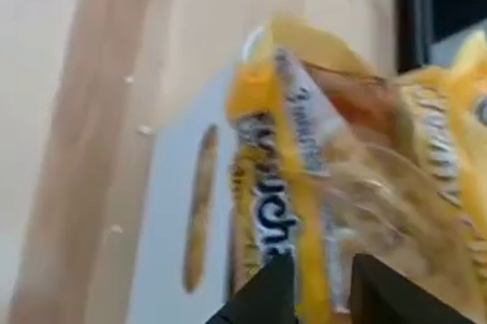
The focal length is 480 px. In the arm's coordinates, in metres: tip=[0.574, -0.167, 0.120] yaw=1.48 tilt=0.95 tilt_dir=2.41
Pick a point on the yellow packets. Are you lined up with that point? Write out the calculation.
Yellow packets: pixel (288, 222)
Going straight down, the gripper lands at: (128, 313)
Gap right in the image ≈ 0.015 m
Gap up in the image ≈ 0.023 m
Image right, in the arm's axes = (cos(yaw), sin(yaw)) = (cos(1.48), sin(1.48)) = (0.091, 0.996)
Image up, in the arm's axes = (-sin(yaw), cos(yaw)) = (-0.996, 0.091)
Move = gap right × image right + gap up × image up = 0.015 × (0.091, 0.996) + 0.023 × (-0.996, 0.091) = (-0.022, 0.017) m
New position = tip + move = (0.574, -0.167) + (-0.022, 0.017) = (0.552, -0.150) m
Distance to move = √((-0.022)² + 0.017²) = 0.028 m
Lined up (within 0.02 m)? 0.028 ≥ 0.02, so no
